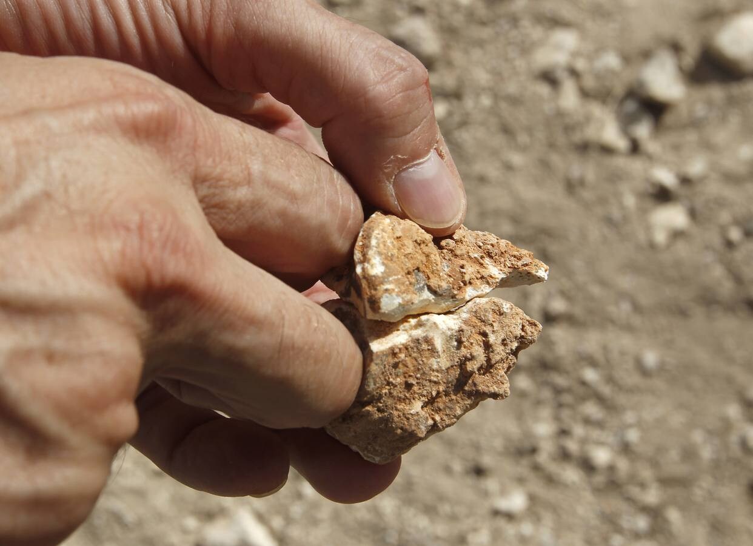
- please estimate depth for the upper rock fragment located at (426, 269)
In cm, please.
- That's 23.3 cm.
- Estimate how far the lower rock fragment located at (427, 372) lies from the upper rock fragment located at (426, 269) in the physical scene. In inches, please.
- My estimate is 0.9 in.
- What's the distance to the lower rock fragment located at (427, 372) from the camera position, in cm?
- Depth: 23.5 cm.
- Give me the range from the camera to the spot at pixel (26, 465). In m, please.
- It's 0.183 m away.
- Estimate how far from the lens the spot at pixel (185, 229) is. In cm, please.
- I'd say 19.8 cm.
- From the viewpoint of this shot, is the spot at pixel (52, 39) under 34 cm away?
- yes
